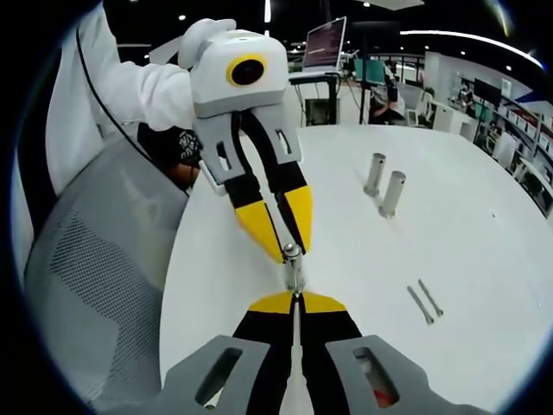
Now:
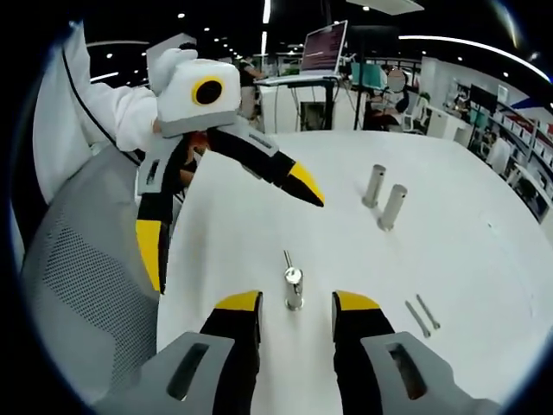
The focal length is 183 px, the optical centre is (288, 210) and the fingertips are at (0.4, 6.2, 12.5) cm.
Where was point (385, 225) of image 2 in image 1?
[387, 212]
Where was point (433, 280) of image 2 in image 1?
[434, 266]
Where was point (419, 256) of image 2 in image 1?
[420, 242]
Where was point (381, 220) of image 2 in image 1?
[382, 207]
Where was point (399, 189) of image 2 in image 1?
[398, 175]
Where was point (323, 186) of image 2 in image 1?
[326, 176]
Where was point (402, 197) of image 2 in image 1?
[401, 183]
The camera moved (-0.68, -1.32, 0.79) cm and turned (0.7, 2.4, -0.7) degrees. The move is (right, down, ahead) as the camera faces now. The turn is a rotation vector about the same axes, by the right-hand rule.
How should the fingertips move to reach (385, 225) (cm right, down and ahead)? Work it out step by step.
In image 1: (387, 212)
Lens distortion: too large to triangulate
Depth by eye ≈ 22.4 cm
Right of the camera ≈ 13.2 cm
Down from the camera ≈ 2.0 cm
Offset = (right, down, depth) - fingertips = (13.2, 2.0, 22.4) - (0.4, 6.2, 12.5) = (12.8, -4.2, 9.9) cm
Would the fingertips close on that exact spot? no
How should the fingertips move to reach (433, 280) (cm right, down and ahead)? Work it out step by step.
In image 1: (434, 266)
Lens distortion: too large to triangulate
Depth by eye ≈ 16.2 cm
Right of the camera ≈ 18.0 cm
Down from the camera ≈ 8.7 cm
Offset = (right, down, depth) - fingertips = (18.0, 8.7, 16.2) - (0.4, 6.2, 12.5) = (17.6, 2.5, 3.7) cm
Would the fingertips close on that exact spot? no
